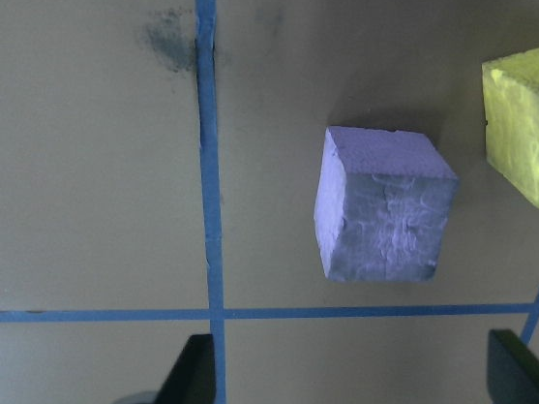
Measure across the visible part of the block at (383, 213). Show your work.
Actual size ≈ 8.2 cm
Endpoints: (379, 280), (390, 132)
Size in pixels = √((390 − 379)² + (280 − 132)²) = 148 px
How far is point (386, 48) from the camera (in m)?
0.238
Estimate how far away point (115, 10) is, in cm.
21.7
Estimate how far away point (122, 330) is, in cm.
31.2
